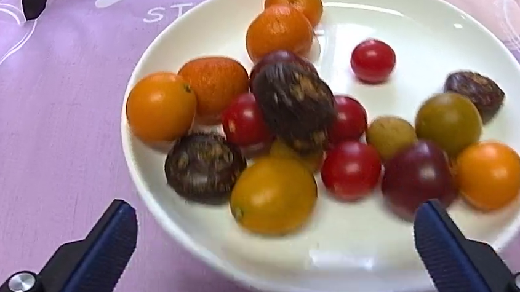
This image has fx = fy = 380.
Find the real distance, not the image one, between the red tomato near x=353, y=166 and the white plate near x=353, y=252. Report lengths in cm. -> 4.3 centimetres.
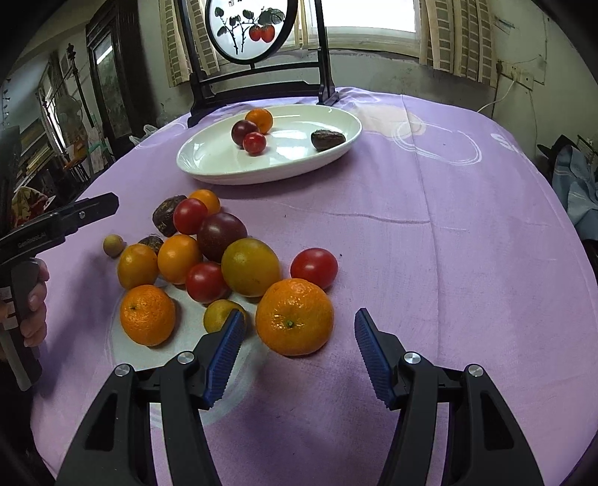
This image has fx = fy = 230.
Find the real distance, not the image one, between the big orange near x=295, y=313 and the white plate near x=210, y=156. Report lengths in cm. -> 29.0 centimetres.
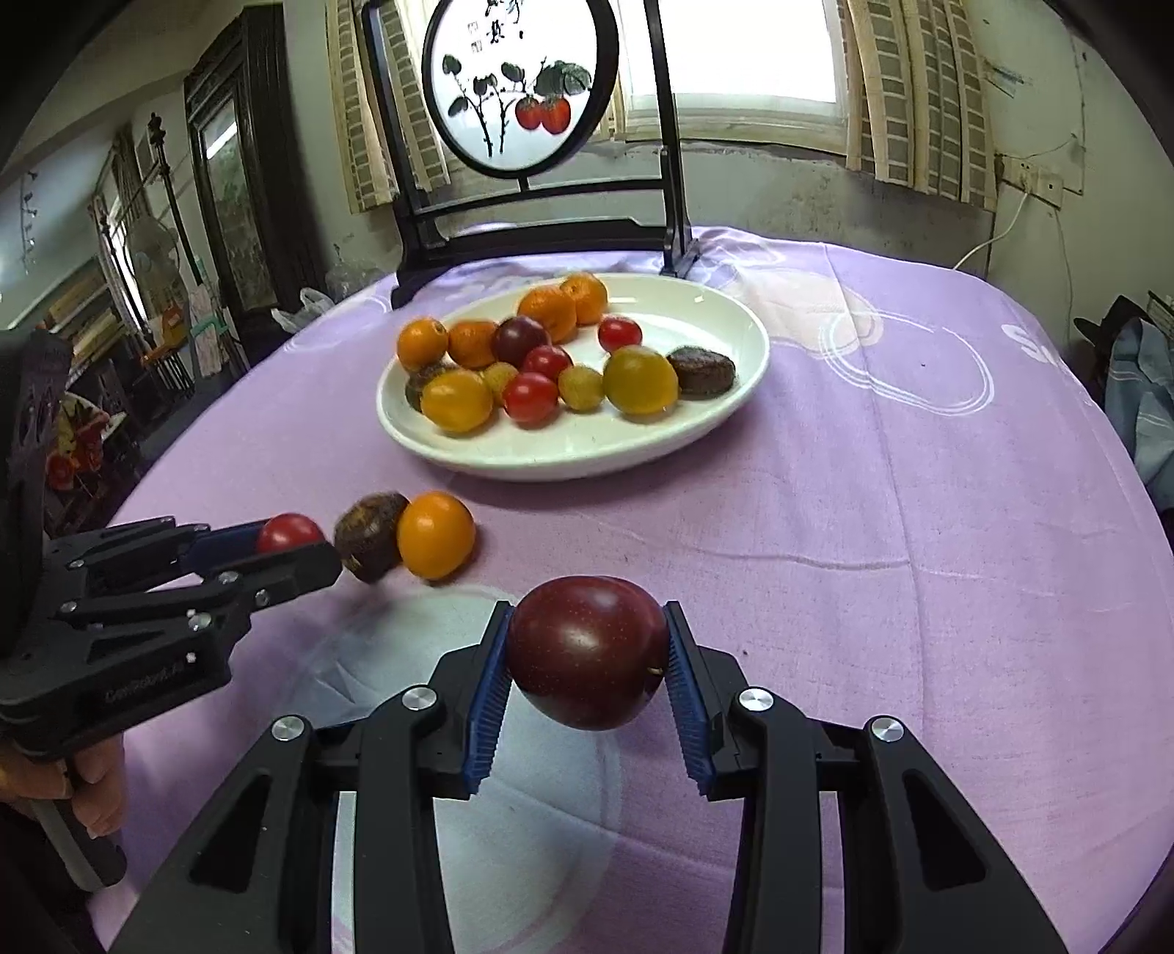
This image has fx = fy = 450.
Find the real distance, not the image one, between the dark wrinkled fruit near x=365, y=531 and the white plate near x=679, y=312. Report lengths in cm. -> 27.0 centimetres.
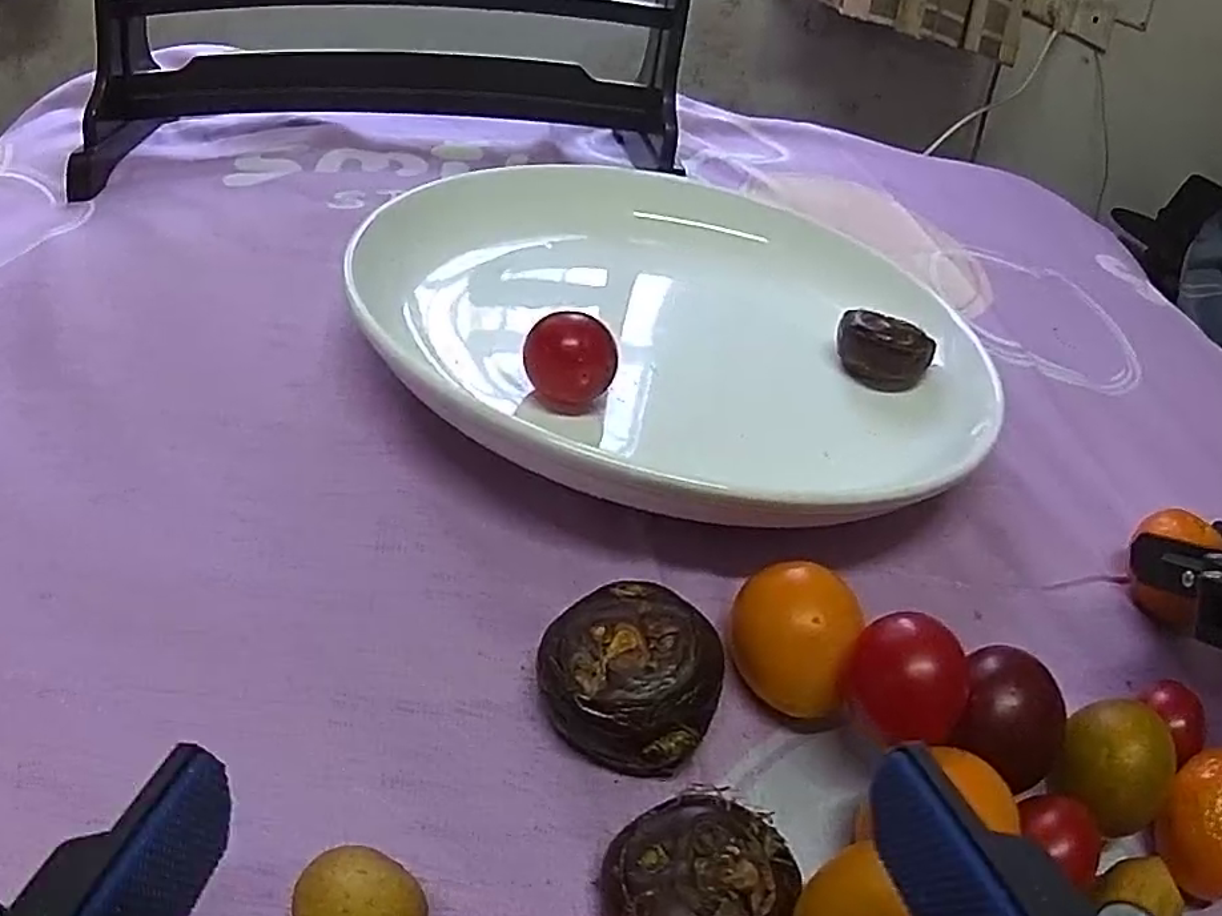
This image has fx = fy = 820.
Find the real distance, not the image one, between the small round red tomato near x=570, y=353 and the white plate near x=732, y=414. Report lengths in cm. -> 6.6 centimetres.
